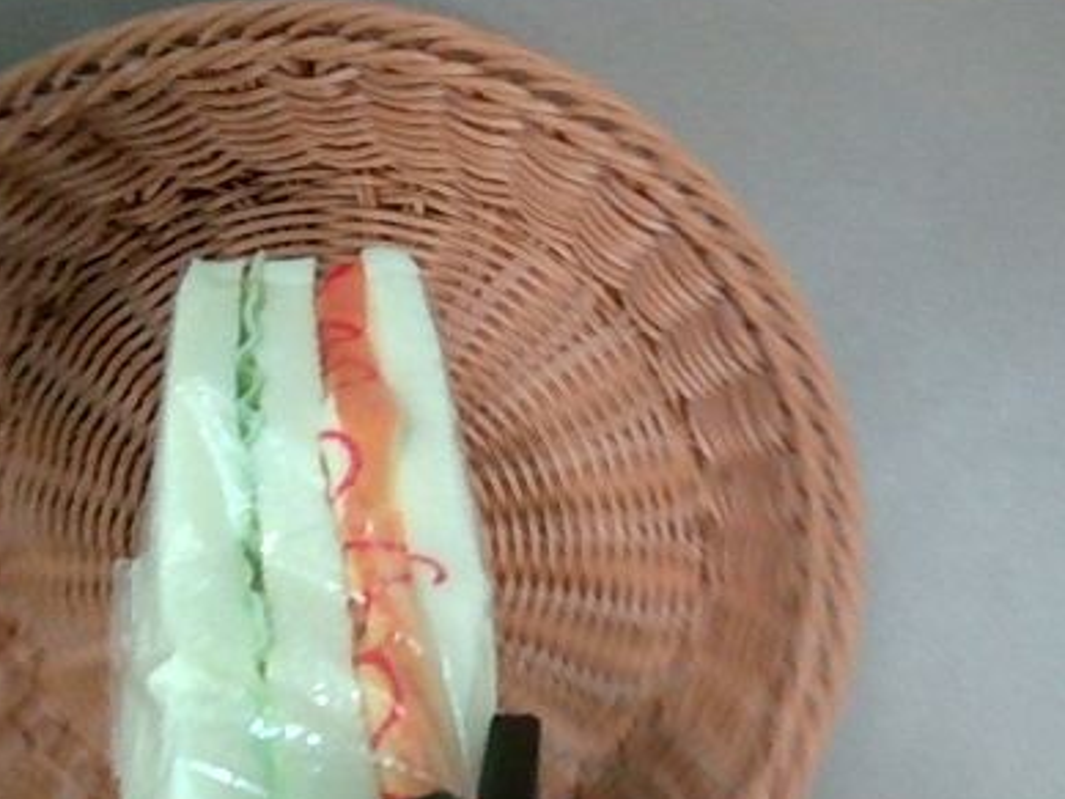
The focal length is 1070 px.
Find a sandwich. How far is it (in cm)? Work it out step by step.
Location: (303, 536)
Edge pixels: (130, 570), (481, 545)
Apparent span = sqrt((481 - 130)^2 + (570 - 545)^2) = 352 px
Actual span: about 5.1 cm
Distance = focal length * actual span / apparent span = 1070 * 5.1 / 352 = 15.5 cm
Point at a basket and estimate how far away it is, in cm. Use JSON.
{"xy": [654, 388], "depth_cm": 31.9}
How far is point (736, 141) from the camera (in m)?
0.322
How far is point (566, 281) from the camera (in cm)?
31.5
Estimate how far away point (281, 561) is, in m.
0.155
